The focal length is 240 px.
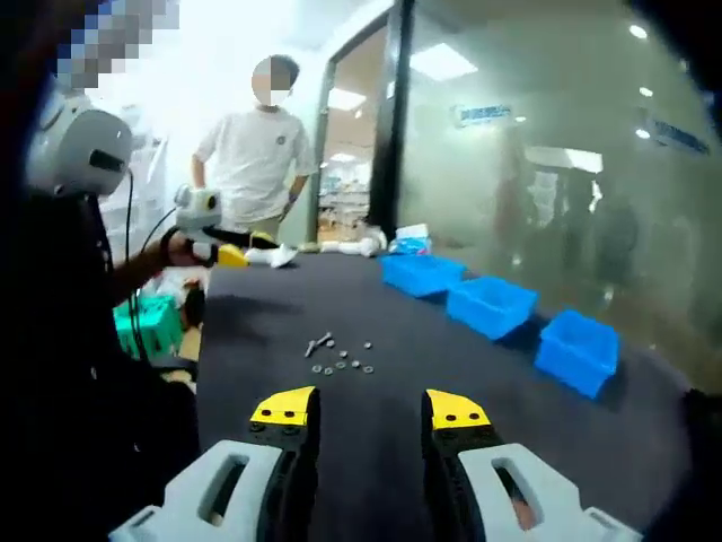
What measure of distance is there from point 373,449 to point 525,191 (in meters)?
0.664

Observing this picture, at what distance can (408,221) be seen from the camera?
0.942 meters

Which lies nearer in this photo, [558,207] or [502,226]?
[558,207]

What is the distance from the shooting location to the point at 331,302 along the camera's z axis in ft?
1.324

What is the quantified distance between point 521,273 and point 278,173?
43.74 inches

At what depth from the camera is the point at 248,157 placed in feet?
2.996

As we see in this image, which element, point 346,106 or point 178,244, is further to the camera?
point 346,106

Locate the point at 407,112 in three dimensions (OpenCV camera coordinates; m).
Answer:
(0.150, -0.713, 0.840)

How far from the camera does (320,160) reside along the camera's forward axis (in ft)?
5.506

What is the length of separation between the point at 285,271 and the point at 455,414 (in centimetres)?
51.8

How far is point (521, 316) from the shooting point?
35.4cm

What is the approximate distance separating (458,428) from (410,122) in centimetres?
105.9

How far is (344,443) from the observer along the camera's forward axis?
15.0 centimetres

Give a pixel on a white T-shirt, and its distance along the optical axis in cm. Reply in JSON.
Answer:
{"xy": [257, 158], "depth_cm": 93.4}

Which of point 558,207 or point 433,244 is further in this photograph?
point 433,244

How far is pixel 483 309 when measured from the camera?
12.85 inches

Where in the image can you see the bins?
(491, 304)

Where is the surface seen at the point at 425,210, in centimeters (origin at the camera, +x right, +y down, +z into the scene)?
(19.9, -25.3, 85.5)

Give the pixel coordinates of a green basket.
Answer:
(147, 328)

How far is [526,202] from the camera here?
524 mm
